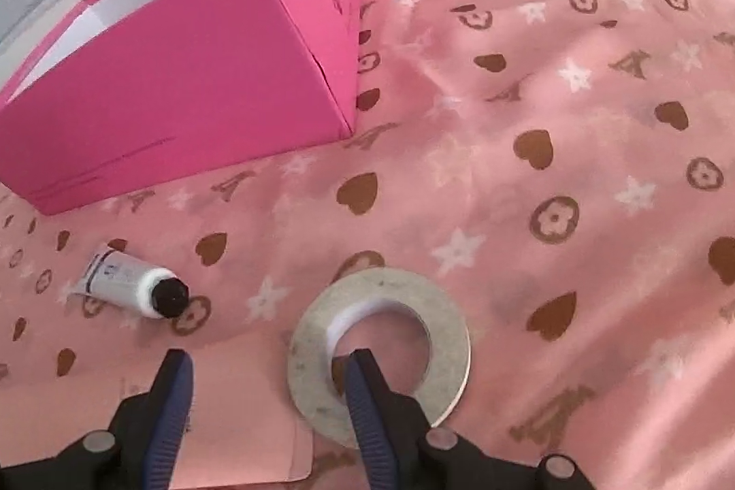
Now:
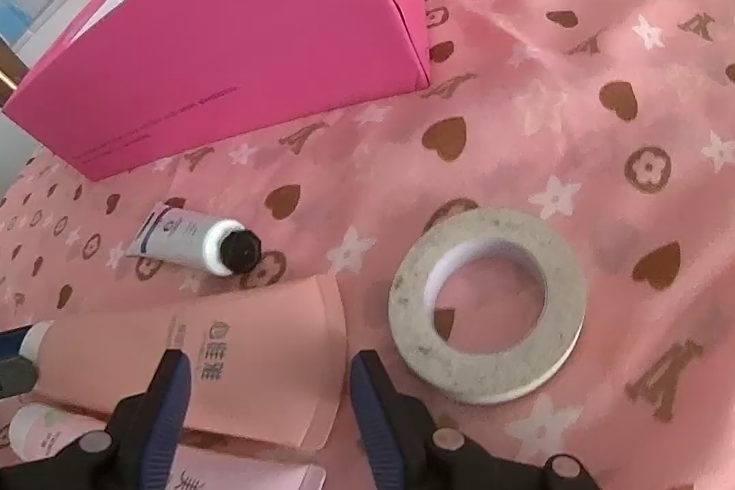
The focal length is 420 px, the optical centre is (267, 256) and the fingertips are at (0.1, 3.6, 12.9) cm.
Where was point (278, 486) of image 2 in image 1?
out of view
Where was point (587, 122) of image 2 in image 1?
[498, 174]
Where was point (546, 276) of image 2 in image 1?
[430, 333]
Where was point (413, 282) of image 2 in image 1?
[307, 347]
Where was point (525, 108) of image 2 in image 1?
[436, 162]
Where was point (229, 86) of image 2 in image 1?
[170, 135]
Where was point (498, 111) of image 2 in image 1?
[410, 165]
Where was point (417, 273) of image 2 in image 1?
[311, 338]
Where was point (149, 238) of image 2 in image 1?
[93, 279]
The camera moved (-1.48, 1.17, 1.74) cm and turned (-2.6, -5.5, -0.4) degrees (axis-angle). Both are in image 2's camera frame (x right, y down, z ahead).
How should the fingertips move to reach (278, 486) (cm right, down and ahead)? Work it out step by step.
Same point in image 1: out of view, so can't triangulate
Estimated depth: about 11.0 cm
Right of the camera: about 0.3 cm
Down from the camera: about 6.8 cm
Offset = (right, down, depth) - fingertips = (0.3, 6.8, 11.0) - (0.1, 3.6, 12.9) = (0.2, 3.2, -1.9) cm
Is that point where the fingertips would close? no
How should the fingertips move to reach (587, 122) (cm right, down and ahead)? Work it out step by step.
Same point in image 1: (498, 174)
Lens distortion: too large to triangulate
Estimated depth: about 11.7 cm
Right of the camera: about 12.0 cm
Down from the camera: about -5.0 cm
Offset = (right, down, depth) - fingertips = (12.0, -5.0, 11.7) - (0.1, 3.6, 12.9) = (11.9, -8.6, -1.2) cm
Is that point where the fingertips would close? no
